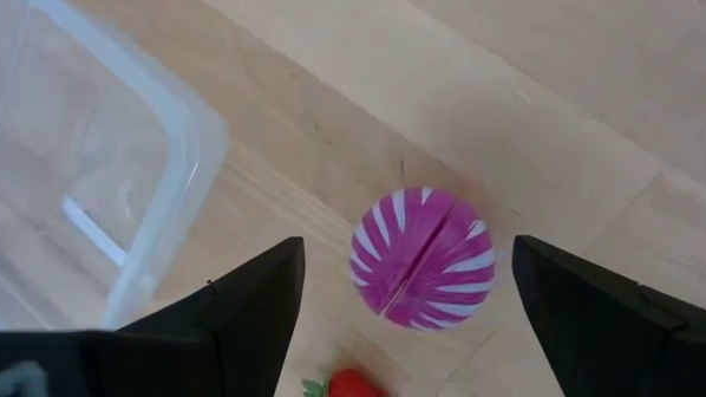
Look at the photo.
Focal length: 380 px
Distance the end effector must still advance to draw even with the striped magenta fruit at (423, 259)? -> 0.02m forward.
